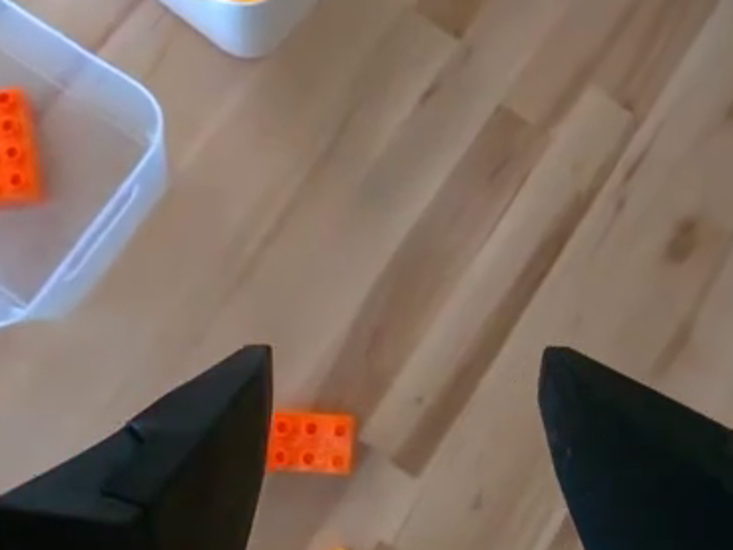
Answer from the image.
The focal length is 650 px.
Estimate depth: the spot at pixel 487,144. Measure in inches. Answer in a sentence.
The estimated depth of the spot at pixel 487,144 from the camera is 16.2 in.

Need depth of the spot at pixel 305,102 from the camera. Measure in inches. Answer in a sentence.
The spot at pixel 305,102 is at a depth of 15.8 in.

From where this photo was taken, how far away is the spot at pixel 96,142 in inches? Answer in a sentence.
The camera depth at the spot at pixel 96,142 is 15.0 in.

